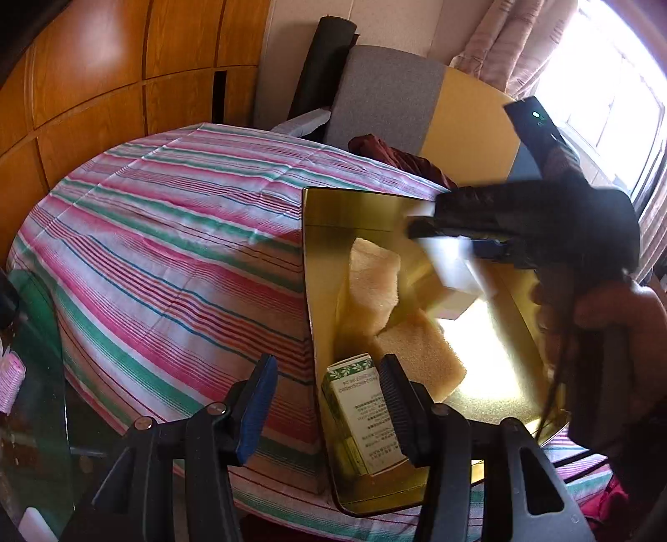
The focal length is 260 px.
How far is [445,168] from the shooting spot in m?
0.84

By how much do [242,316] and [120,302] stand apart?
125 mm

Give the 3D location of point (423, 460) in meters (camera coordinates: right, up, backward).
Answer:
(0.027, -0.048, -0.058)

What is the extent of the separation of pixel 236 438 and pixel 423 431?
56 millimetres

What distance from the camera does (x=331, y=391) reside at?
5.55 inches

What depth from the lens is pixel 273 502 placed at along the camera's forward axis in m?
0.12

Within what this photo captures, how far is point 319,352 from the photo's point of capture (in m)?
0.19

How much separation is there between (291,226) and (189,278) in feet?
0.42

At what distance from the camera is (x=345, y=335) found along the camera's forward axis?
17.6cm

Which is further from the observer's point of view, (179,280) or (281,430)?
(179,280)

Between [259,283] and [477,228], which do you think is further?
[259,283]

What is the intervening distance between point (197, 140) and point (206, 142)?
3.8cm

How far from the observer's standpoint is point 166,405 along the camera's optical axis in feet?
0.46

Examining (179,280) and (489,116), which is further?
(489,116)

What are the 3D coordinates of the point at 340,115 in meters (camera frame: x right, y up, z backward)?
(0.049, 0.683, -0.832)

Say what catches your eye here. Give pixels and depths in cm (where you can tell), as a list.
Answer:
- green-and-white carton [354, 400]: 13.6 cm
- gold tin [310, 292]

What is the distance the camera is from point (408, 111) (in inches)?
29.68

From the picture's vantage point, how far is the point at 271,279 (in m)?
0.23
